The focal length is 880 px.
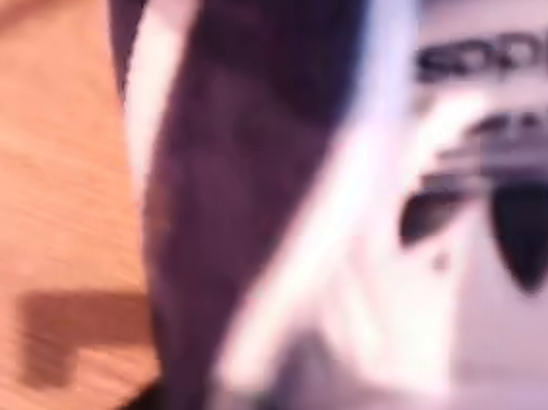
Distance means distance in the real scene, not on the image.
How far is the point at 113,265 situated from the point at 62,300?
0.038 ft

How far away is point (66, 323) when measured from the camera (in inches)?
6.41

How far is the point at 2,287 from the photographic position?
16.1cm

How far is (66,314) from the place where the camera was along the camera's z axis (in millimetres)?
162

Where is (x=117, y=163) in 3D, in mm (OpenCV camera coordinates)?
(-28, -7, 156)

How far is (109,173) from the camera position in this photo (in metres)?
0.157

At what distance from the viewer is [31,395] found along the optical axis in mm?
166

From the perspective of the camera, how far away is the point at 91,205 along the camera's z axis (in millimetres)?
158

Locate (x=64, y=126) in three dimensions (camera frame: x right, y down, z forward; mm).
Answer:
(-37, -14, 155)

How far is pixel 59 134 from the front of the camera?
15.5 centimetres

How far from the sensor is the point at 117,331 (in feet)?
0.535

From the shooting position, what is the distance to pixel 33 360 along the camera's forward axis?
0.164 metres

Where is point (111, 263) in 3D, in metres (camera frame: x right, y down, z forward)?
(-0.030, 0.011, 0.160)
